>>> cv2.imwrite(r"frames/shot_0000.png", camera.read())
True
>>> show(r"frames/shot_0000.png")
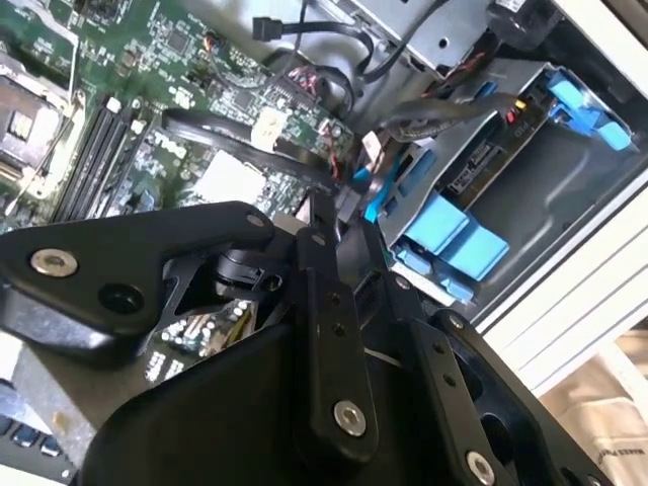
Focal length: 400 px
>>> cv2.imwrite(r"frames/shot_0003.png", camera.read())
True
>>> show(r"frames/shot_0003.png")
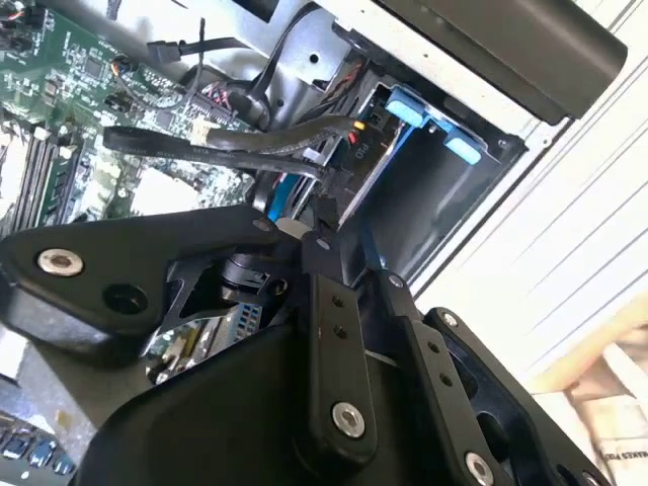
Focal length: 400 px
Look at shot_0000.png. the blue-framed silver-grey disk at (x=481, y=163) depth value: 19.6 cm
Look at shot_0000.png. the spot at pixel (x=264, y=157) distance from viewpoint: 18.0 cm
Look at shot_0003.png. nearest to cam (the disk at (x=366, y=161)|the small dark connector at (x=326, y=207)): the small dark connector
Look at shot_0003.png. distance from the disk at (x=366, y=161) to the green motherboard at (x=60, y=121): 26.6 cm
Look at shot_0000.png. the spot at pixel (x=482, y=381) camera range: 10.0 cm
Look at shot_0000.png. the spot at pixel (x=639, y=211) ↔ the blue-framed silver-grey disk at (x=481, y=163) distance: 28.7 cm
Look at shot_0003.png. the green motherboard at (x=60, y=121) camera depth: 31.2 cm
